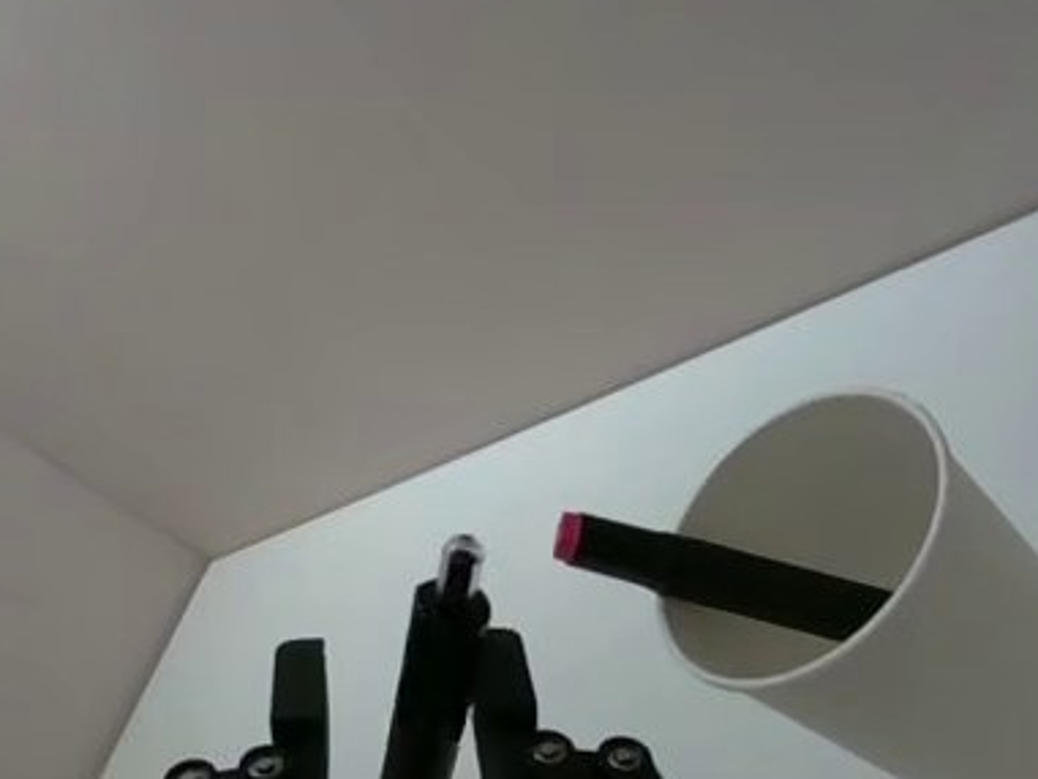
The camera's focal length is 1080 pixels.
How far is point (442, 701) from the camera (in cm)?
15.6
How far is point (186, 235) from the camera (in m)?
0.637
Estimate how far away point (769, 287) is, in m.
0.517
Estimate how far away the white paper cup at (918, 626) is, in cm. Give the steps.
Real span: about 7.2 cm
Edges: (855, 753), (985, 495)
Apparent span = sqrt((985 - 855)^2 + (753 - 495)^2) = 289 px
Distance from the camera = focal length * real span / apparent span = 1080 * 7.2 / 289 = 26.9 cm
